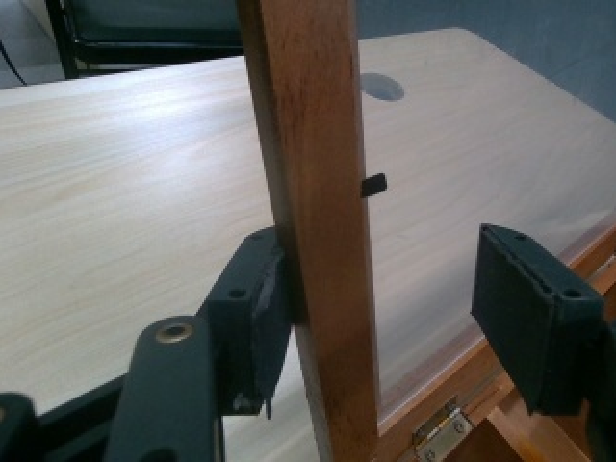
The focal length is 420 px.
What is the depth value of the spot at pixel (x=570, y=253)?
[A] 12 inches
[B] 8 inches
[B]
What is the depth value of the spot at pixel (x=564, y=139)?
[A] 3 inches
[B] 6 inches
[B]
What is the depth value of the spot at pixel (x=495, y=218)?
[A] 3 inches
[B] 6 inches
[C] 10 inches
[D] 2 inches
[B]
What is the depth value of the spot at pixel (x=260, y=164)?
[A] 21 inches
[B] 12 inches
[B]
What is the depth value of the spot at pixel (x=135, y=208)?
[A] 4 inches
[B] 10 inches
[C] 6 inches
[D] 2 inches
[B]
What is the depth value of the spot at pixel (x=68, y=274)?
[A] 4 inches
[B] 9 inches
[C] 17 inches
[B]
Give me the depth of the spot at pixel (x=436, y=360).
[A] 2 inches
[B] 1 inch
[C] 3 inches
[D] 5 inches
[D]
